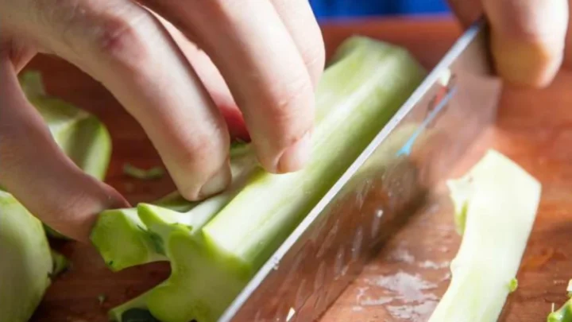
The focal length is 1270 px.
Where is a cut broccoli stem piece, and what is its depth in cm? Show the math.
Location: (332, 141)
Opposite edges: (232, 253), (400, 49)
Size in pixels = √((400 − 232)² + (253 − 49)²) = 264 px
Physical size ≈ 7.7 cm
Distance from the camera = focal length × physical size / size in pixels = 1270 × 7.7 / 264 = 37.0 cm
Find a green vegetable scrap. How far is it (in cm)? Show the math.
Location: (71, 131)
Opposite edges: (32, 71), (101, 179)
Size in pixels = √((101 − 32)² + (179 − 71)²) = 128 px
Physical size ≈ 4.1 cm
Distance from the camera = focal length × physical size / size in pixels = 1270 × 4.1 / 128 = 40.7 cm
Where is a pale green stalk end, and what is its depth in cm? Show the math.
Location: (125, 240)
Opposite edges: (95, 223), (164, 260)
Size in pixels = √((164 − 95)² + (260 − 223)²) = 78 px
Physical size ≈ 2.1 cm
Distance from the camera = focal length × physical size / size in pixels = 1270 × 2.1 / 78 = 34.2 cm
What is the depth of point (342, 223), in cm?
35.6
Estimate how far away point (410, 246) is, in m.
0.381
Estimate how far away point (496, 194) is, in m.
0.385
